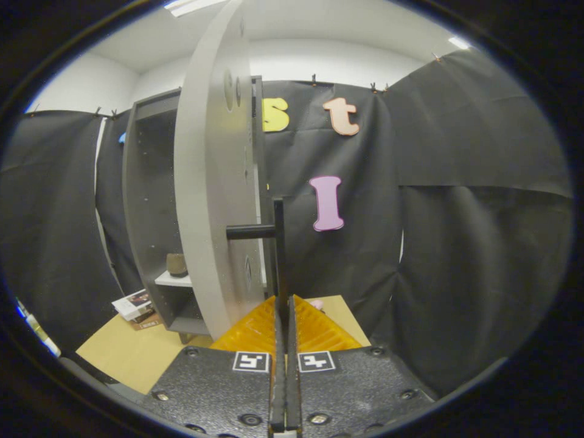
How far away from the viewer does the surface at [182, 308] sit, in cm? Answer: Around 59 cm.
how far the surface at [182, 308] from the surface at [144, 132]
Answer in cm. Answer: That's roughly 74 cm.
The surface at [339, 317]: less than 160 cm from camera? Answer: yes
From the camera, how far is the surface at [129, 194], in cm? Answer: It's 40 cm away.
